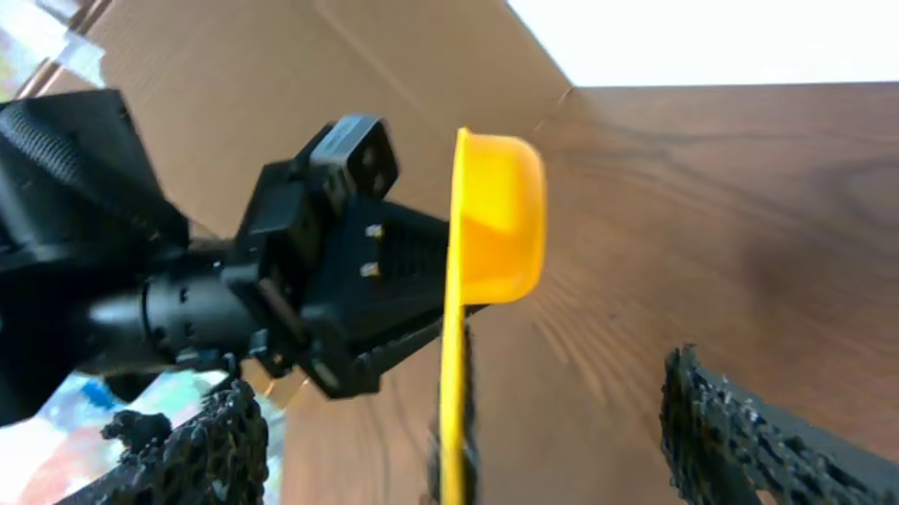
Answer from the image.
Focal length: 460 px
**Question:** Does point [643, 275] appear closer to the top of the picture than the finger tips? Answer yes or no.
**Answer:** yes

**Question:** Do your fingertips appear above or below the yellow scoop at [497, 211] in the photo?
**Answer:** below

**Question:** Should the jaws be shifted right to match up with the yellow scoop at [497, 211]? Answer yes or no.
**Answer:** yes

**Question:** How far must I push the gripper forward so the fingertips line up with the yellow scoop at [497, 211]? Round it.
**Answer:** 6 cm

